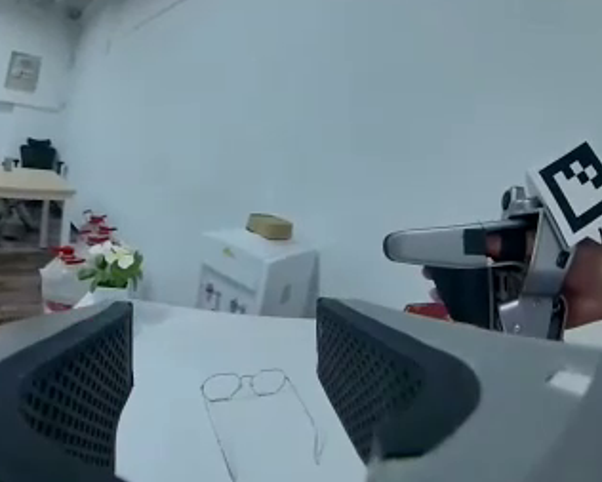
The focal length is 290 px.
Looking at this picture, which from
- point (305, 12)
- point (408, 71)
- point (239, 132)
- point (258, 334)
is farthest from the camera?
point (239, 132)

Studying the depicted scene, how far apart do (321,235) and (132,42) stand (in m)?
2.21

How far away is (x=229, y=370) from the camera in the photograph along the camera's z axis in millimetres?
488

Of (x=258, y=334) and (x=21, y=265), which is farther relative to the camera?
(x=21, y=265)

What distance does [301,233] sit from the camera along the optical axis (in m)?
1.11

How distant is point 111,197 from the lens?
201.2 centimetres

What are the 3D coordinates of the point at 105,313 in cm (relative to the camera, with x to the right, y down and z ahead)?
(-5.7, 2.5, 7.6)

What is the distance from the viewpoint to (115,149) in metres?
1.93

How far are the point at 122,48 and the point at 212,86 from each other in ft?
4.83

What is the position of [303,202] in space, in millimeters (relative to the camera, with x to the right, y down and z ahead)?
(13, -140, 1092)

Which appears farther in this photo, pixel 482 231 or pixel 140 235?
pixel 140 235

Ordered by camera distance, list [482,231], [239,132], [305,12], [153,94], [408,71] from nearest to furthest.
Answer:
[482,231] < [408,71] < [305,12] < [239,132] < [153,94]

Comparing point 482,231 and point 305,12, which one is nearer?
point 482,231

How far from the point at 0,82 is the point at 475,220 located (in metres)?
4.95

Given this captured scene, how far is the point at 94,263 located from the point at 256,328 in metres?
0.36

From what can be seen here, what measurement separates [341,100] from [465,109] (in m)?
0.41

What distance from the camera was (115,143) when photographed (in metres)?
1.93

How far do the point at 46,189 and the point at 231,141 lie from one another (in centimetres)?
131.9

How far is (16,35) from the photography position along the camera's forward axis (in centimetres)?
196.4

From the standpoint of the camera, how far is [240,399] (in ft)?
1.42

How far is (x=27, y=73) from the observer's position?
7.691 feet

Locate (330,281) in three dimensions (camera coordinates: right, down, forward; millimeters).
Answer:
(105, 143, 1077)

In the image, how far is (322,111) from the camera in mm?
994
